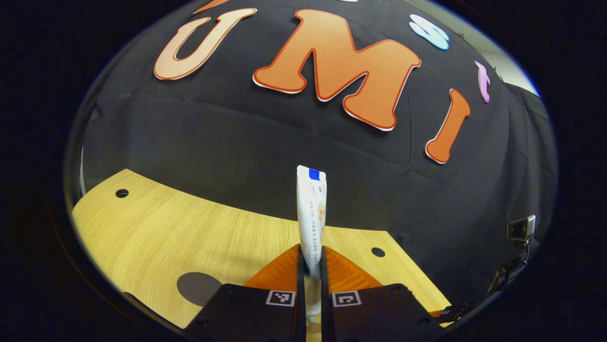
| true distance the point at [331, 107] to the point at [399, 185] (cm) | 33.1 |
| true distance the point at [200, 130] to the point at [284, 197] (cm) | 29.4 |
| true distance the point at [207, 250] to the point at [426, 234] (cm) | 76.1 |
| depth at the point at [399, 185] (cm) | 44.1 |
| closer to camera (the point at [284, 62] vs the point at [426, 234]) | point at [284, 62] |
| which farther the point at [331, 107] or the point at [284, 197] | point at [284, 197] |
